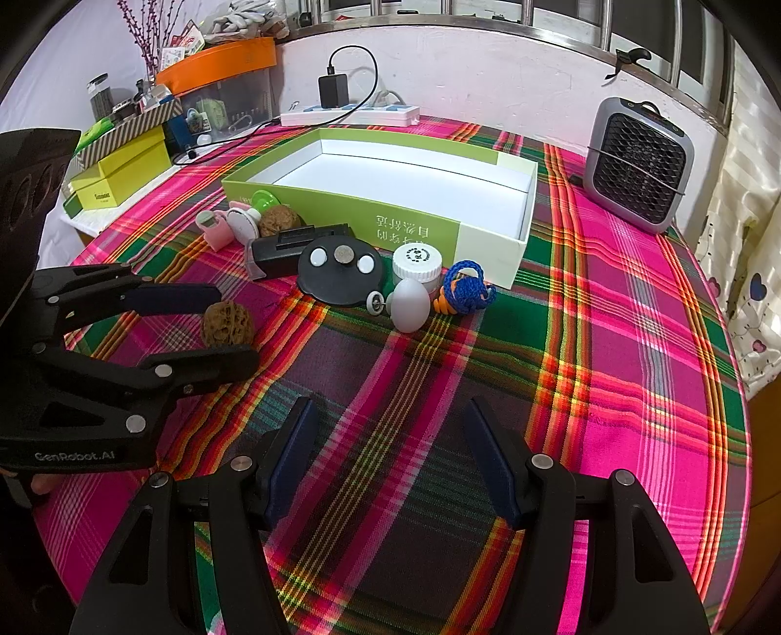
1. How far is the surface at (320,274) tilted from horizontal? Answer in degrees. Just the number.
26
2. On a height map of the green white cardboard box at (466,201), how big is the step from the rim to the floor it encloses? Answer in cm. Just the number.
3
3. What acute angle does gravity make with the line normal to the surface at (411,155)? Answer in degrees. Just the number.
86
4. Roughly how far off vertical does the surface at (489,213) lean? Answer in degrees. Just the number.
90
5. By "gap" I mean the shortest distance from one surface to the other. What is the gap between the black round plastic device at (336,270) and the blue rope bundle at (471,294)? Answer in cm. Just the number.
3
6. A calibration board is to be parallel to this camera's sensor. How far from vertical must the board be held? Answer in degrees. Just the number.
50
